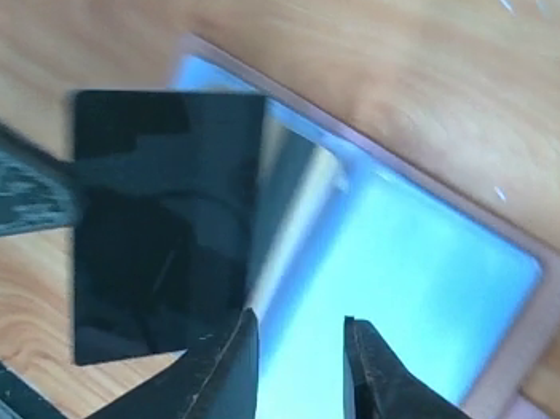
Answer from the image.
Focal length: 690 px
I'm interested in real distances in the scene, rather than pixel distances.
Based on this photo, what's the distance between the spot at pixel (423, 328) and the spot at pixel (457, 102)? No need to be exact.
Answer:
7 cm
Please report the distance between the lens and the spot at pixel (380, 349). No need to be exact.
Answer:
12 cm
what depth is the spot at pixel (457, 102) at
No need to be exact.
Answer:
20 cm
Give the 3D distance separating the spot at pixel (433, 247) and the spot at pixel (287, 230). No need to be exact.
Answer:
5 cm
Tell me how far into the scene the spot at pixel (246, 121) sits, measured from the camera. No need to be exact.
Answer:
20 cm
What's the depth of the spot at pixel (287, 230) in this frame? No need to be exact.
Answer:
22 cm
